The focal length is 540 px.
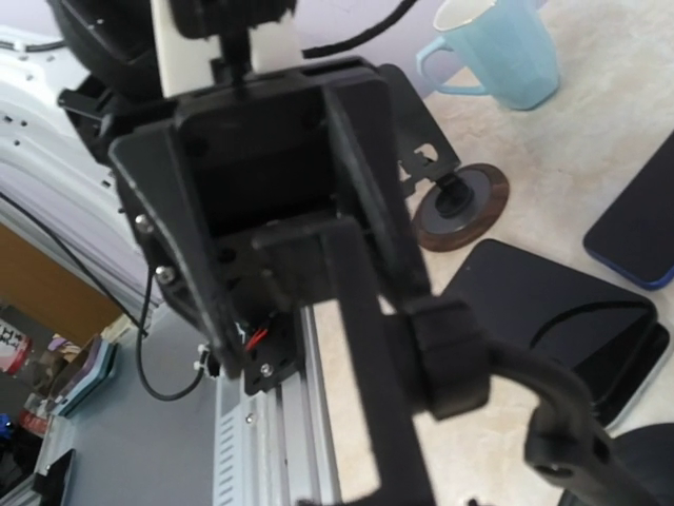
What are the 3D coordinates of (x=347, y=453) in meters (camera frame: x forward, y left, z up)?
(0.379, -0.011, -0.146)

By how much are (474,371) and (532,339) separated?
0.25m

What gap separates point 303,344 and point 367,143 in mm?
355

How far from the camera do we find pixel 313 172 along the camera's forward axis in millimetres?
192

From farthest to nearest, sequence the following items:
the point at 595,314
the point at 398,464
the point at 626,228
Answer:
the point at 626,228, the point at 595,314, the point at 398,464

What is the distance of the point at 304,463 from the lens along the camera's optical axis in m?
0.40

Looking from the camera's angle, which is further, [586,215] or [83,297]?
[83,297]

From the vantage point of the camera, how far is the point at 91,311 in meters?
1.49

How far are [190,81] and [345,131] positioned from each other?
2.59 inches

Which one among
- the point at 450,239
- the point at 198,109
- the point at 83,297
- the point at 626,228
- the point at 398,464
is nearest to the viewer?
the point at 398,464

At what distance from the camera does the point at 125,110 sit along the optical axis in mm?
177

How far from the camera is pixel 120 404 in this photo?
0.68m

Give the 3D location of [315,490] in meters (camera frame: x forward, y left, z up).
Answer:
(0.375, 0.012, -0.174)

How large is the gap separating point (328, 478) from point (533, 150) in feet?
1.03

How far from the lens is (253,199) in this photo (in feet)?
0.62

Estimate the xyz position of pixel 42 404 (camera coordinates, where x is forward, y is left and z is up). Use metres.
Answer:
(2.953, 1.750, -0.912)

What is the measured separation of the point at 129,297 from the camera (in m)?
0.79

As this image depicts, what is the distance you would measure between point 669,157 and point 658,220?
5.3 centimetres

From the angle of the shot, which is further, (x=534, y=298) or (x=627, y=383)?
(x=534, y=298)

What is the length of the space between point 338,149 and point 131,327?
72.2cm

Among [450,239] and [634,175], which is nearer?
[634,175]

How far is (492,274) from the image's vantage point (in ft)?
1.19

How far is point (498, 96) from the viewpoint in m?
0.47
